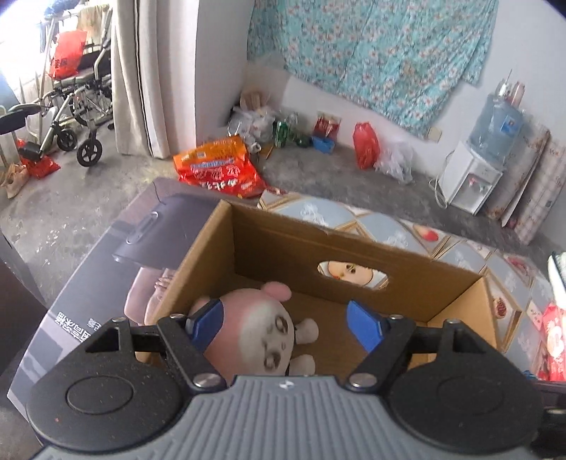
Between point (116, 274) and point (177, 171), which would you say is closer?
point (116, 274)

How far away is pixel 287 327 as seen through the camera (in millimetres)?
226

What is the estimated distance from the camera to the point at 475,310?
22.8cm

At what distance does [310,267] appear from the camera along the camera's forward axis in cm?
28.7

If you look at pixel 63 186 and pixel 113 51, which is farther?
pixel 63 186

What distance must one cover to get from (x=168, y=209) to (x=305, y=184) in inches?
35.68

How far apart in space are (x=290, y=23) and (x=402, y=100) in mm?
794

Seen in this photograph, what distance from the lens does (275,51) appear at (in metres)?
1.286

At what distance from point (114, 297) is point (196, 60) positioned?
44.76 inches

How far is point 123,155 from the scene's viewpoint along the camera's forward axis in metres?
1.287

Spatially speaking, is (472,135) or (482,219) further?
(482,219)

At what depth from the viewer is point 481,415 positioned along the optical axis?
39 millimetres

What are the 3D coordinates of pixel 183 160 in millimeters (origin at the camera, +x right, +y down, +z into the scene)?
(-503, -394, 1159)

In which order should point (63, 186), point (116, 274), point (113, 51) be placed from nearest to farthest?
point (116, 274)
point (113, 51)
point (63, 186)

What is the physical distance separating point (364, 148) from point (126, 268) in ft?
4.594

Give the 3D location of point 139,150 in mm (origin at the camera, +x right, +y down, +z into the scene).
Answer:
(-848, -523, 1274)

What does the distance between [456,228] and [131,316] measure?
59.26 inches

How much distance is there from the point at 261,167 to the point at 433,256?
107.6 centimetres

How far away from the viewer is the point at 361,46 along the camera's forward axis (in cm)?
113.4

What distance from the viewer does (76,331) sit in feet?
0.919

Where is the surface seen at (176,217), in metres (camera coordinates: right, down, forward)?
(-0.205, -0.046, 0.453)

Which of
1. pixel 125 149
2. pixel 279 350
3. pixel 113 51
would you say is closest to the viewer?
pixel 279 350

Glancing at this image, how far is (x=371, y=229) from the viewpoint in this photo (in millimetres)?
423
